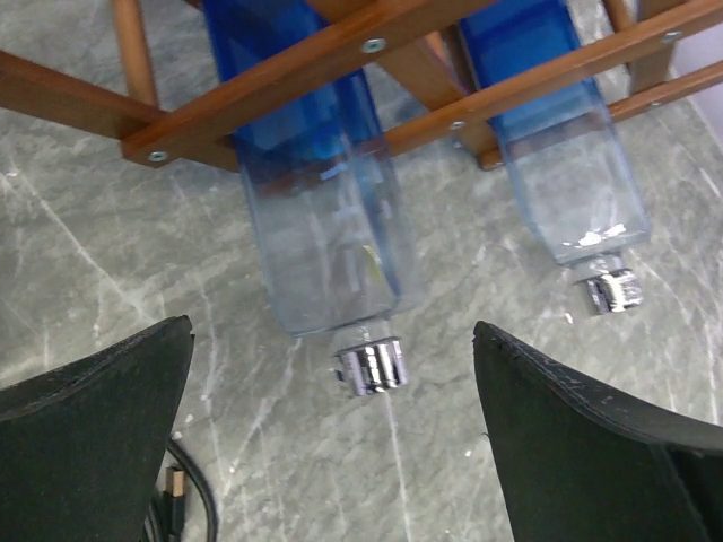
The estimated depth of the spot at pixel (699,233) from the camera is 17.1 inches.
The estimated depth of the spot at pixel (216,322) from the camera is 11.1 inches.
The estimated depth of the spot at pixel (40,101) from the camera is 6.5 inches.
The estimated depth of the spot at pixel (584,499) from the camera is 3.1 inches.
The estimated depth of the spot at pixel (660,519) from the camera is 2.4 inches.
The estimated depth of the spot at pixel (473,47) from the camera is 11.8 inches.
